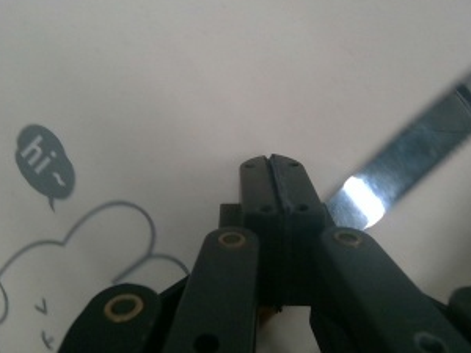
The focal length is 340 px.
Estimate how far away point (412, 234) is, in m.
0.108
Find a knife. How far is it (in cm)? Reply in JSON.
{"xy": [445, 109], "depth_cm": 11.2}
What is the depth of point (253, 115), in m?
0.120
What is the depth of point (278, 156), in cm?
11.6
